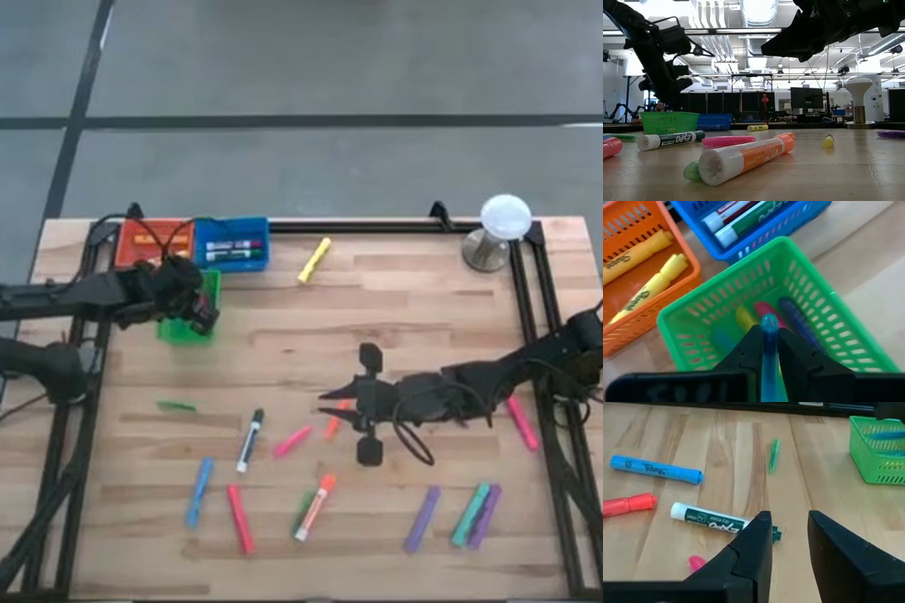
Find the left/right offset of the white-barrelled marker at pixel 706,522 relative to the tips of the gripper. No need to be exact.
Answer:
3 inches to the left, roughly.
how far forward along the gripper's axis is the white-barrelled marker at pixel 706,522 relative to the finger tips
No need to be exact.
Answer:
That'd be 6 inches.
